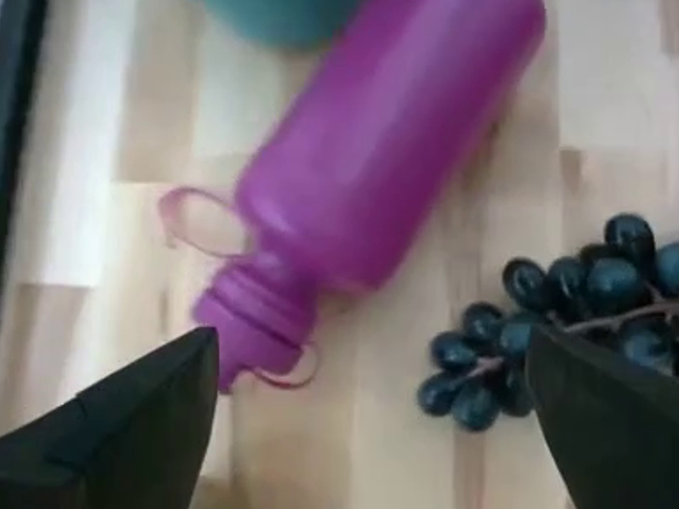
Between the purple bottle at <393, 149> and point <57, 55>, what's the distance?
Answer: ~221 mm
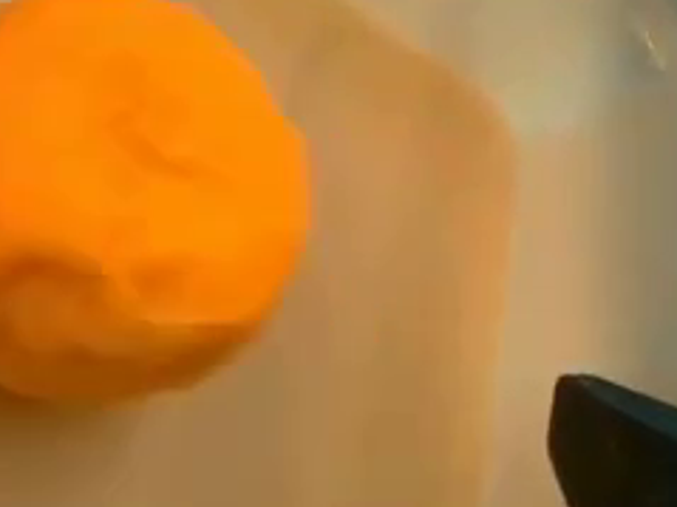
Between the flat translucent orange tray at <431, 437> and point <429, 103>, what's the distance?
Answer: ~110 mm
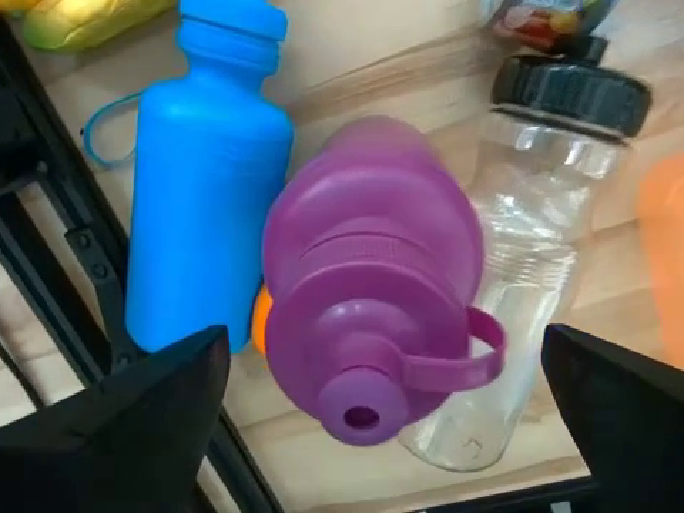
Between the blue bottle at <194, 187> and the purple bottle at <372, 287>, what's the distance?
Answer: ~142 mm
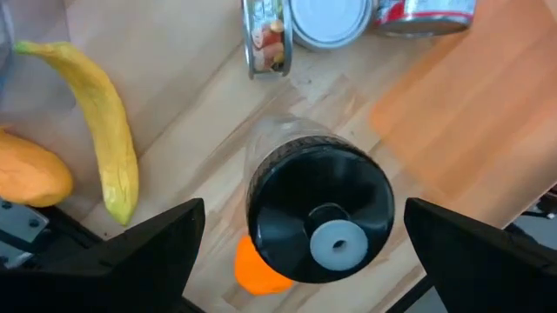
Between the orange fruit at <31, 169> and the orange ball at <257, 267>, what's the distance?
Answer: ~235 mm
